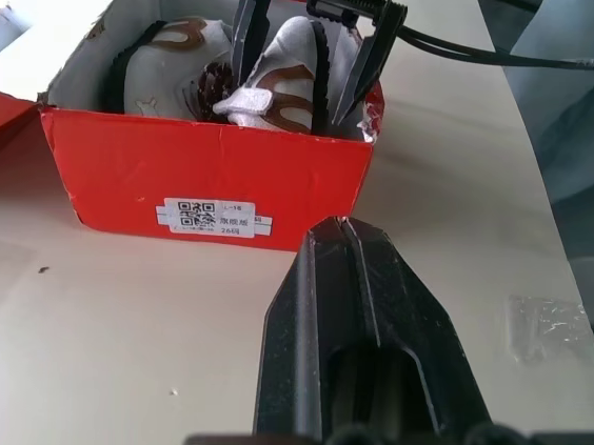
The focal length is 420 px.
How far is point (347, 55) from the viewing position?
237 mm

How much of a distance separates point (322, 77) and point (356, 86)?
0.170ft

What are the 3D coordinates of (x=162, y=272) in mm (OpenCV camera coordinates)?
(-66, 25, 208)

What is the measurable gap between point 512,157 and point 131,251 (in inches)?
10.88

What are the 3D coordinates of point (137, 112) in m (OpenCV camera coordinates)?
(-0.078, -0.054, 0.203)

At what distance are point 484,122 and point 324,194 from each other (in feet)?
0.699

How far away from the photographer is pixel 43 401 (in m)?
0.165

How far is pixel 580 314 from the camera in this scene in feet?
0.741

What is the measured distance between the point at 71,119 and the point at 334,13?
15.4 cm

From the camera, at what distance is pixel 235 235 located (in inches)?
8.58

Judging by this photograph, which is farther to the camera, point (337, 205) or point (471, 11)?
point (471, 11)

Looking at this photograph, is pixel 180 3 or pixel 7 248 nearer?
pixel 7 248

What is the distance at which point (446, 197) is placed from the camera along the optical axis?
27.3cm

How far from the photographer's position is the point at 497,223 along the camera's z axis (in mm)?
264

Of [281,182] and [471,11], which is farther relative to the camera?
[471,11]

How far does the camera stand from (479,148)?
0.313m

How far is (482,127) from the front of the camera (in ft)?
1.088

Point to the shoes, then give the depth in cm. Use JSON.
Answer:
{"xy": [286, 80], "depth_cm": 22.6}
